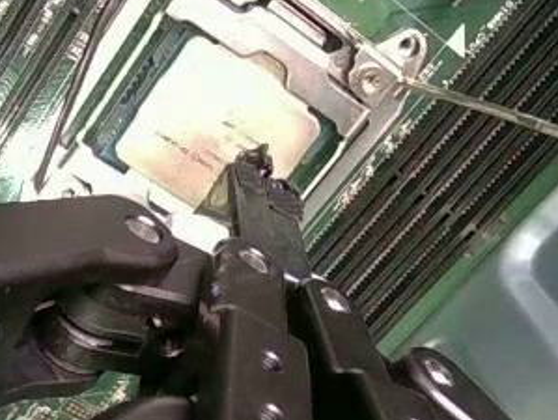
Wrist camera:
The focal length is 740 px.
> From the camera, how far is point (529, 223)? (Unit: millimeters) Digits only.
226
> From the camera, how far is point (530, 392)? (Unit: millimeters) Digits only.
190
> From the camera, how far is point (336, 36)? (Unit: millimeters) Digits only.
192
